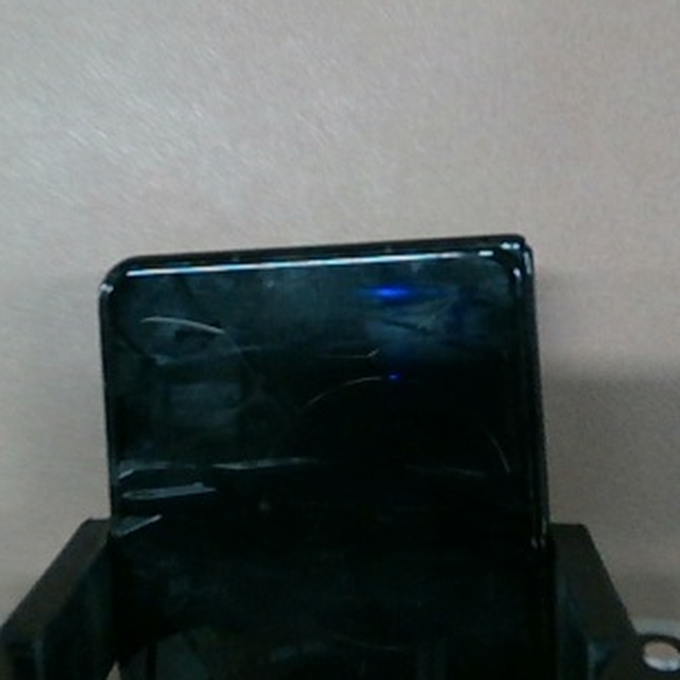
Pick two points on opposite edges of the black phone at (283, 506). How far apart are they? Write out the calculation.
True size ≈ 6.9 cm
Endpoints: (114, 517), (545, 491)
Size in pixels = √((545 - 114)² + (517 - 491)²) = 432 px
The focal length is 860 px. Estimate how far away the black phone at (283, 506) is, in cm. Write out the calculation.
Distance from the camera = focal length × true size / size in pixels = 860 × 6.9 / 432 = 13.7 cm
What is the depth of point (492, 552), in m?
0.133
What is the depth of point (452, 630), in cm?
13.3
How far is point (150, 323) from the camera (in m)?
0.137
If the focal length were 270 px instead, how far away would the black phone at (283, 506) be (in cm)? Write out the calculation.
Distance from the camera = focal length × true size / size in pixels = 270 × 6.9 / 432 = 4.3 cm
